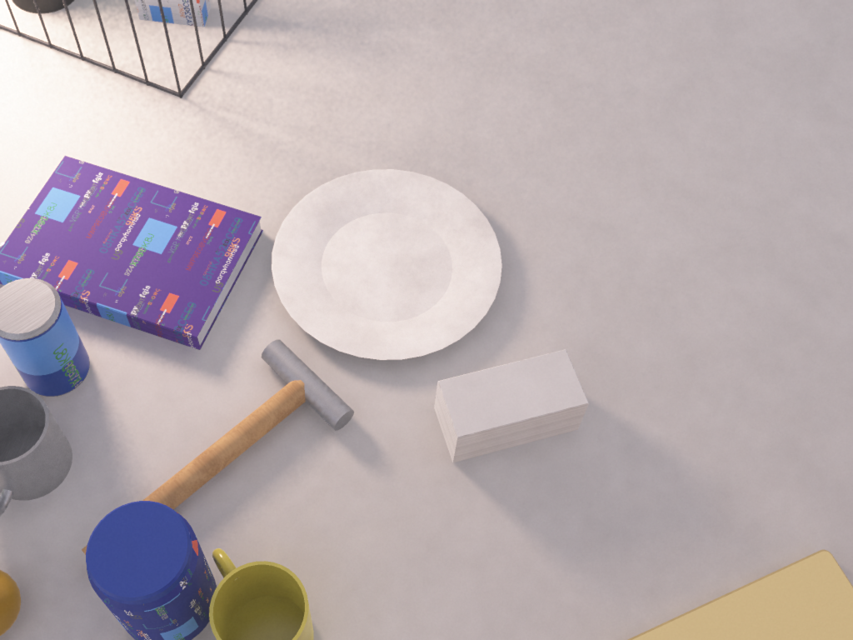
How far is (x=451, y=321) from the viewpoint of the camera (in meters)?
1.065

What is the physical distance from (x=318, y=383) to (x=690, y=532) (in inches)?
15.28

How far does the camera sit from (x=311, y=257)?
1103 mm

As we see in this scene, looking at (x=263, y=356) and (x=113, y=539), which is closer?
(x=113, y=539)

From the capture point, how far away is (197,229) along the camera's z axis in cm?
109.3

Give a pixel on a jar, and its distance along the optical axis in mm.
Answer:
(151, 572), 779 mm

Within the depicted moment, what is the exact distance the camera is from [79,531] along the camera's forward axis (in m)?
0.942

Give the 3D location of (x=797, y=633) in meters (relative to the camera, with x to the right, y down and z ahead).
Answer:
(0.335, 0.284, 0.915)

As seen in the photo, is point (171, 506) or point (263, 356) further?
point (263, 356)

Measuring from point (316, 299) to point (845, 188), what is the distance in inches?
25.25

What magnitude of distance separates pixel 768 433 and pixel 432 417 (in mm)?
342

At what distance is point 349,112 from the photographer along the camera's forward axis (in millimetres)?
1224

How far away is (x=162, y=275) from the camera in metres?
1.060

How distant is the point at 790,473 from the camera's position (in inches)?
39.71

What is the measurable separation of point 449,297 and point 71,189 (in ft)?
1.418

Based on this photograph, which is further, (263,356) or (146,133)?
(146,133)

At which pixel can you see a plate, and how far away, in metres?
(386, 264), 1.108 metres

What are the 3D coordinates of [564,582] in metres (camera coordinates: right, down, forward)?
(0.128, 0.243, 0.941)

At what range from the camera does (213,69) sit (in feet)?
4.095
